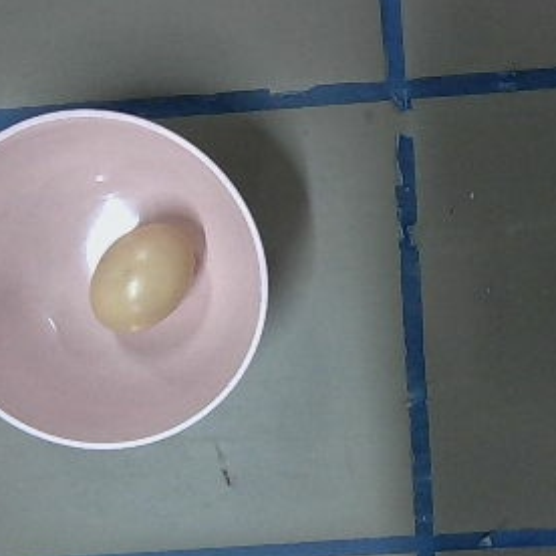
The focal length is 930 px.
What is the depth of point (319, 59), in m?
0.447
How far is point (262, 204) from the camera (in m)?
0.461
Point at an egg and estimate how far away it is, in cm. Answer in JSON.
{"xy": [144, 274], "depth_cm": 42.7}
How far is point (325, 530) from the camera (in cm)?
49.0
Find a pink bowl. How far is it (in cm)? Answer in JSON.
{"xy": [37, 204], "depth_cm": 44.2}
